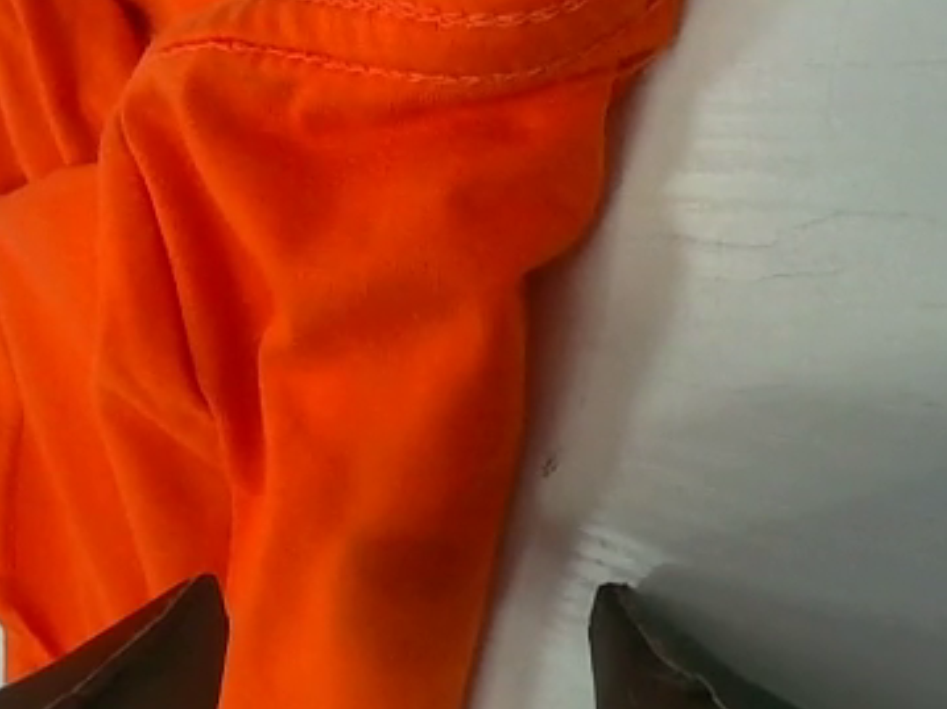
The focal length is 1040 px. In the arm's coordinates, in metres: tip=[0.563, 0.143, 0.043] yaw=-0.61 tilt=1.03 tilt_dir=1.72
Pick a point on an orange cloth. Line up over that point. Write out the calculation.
Orange cloth: at (283, 88)
Spot straight below the gripper: (501, 577)
Offset right in the picture ≈ -0.016 m
Offset up in the picture ≈ 0.072 m
Picture right, in the arm's axes = (cos(yaw), sin(yaw)) = (cos(-0.61), sin(-0.61)) = (0.820, -0.573)
Picture up, in the arm's axes = (-sin(yaw), cos(yaw)) = (0.573, 0.820)
Move = offset right × picture right + offset up × picture up = -0.016 × (0.820, -0.573) + 0.072 × (0.573, 0.820) = (0.028, 0.068) m
Target = tip + move = (0.563, 0.143) + (0.028, 0.068) = (0.591, 0.211) m
Distance to move = √(0.028² + 0.068²) = 0.074 m
Lined up to begin with (within 0.02 m)? 0.074 ≥ 0.02, so no
